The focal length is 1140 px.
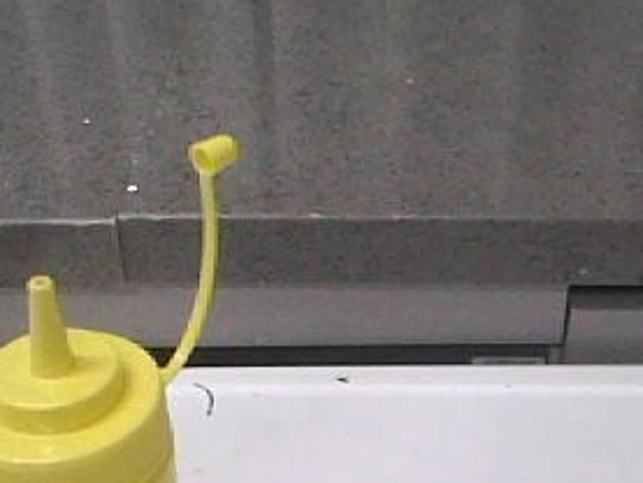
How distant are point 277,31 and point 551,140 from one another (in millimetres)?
230

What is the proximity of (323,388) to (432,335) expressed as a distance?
0.065m

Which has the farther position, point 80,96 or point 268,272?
point 80,96

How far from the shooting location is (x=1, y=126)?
0.646 meters

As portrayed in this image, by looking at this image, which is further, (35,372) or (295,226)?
(295,226)

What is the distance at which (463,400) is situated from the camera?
1.912 feet

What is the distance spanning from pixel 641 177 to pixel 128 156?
0.885ft

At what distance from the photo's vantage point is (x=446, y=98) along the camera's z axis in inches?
26.56

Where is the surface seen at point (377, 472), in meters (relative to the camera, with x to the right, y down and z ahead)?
(0.026, 0.109, 0.538)

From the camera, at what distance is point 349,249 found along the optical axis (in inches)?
22.11

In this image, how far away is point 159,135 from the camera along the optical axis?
25.01 inches

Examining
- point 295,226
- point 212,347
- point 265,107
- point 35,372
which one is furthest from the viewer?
point 265,107

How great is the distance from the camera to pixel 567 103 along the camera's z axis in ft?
2.186

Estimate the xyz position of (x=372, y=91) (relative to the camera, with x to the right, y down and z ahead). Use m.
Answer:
(0.031, -0.090, 0.682)

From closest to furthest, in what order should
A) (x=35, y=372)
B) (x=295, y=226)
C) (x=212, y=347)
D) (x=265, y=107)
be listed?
(x=35, y=372)
(x=295, y=226)
(x=212, y=347)
(x=265, y=107)

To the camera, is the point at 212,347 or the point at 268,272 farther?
the point at 212,347

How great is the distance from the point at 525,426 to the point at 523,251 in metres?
0.086

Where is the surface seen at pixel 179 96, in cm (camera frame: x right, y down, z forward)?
(-8.4, -8.6, 68.2)

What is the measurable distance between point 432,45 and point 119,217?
0.281 m

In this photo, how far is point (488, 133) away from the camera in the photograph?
63.4 cm

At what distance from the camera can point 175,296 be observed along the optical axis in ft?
1.914

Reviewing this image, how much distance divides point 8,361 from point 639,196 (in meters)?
0.351

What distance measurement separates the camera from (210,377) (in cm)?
60.3
